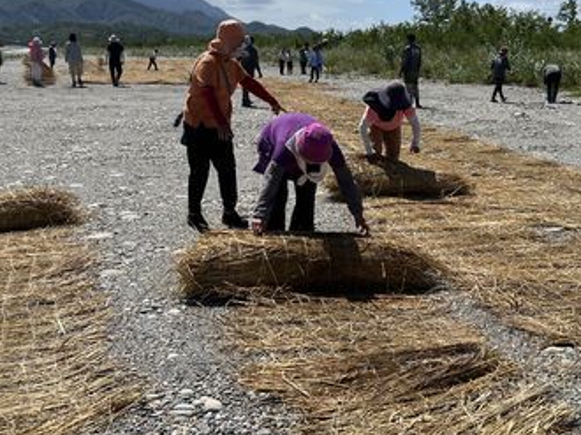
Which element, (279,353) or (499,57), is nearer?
(279,353)

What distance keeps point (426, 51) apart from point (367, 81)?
31.5 ft

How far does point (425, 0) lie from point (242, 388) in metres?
68.0

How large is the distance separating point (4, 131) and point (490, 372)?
11.5 meters

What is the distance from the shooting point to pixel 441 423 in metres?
2.97

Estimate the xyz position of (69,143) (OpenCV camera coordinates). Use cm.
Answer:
(-339, -115, 1159)

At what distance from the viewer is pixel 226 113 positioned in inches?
231

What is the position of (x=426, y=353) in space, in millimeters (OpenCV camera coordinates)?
(649, 642, 3540)

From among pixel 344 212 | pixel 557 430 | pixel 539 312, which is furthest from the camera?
pixel 344 212

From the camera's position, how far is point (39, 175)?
28.8 feet

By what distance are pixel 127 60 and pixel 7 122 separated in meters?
43.6

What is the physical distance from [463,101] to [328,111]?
7389mm

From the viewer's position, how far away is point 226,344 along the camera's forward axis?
383 cm

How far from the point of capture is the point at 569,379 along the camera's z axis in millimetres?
3427

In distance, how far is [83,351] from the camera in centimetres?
379

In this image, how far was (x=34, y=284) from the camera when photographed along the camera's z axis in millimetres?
4755

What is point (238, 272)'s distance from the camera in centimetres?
442

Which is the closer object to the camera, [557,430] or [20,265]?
[557,430]

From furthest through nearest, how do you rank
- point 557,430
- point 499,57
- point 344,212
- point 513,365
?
point 499,57
point 344,212
point 513,365
point 557,430

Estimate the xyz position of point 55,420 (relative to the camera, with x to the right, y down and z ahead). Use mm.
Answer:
(-944, 812, 3107)

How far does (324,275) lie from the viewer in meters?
4.54

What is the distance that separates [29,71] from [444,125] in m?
18.6

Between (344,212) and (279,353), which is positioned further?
(344,212)
